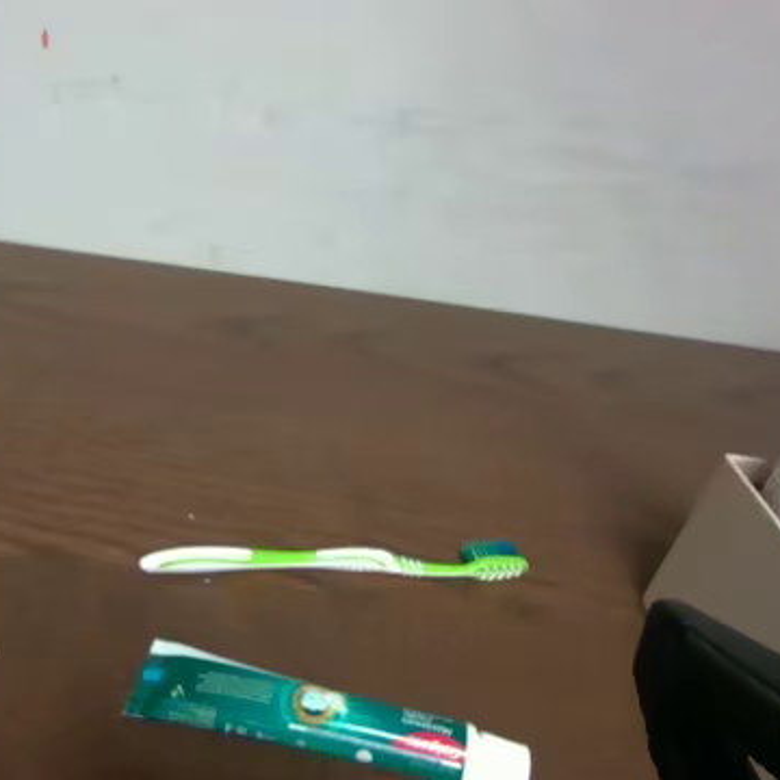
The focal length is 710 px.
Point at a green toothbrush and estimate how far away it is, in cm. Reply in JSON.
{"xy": [490, 560], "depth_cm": 35.0}
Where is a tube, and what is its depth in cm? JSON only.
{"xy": [202, 692], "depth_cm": 26.0}
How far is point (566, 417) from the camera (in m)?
0.487
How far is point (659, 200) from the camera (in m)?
0.562
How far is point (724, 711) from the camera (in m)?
0.076
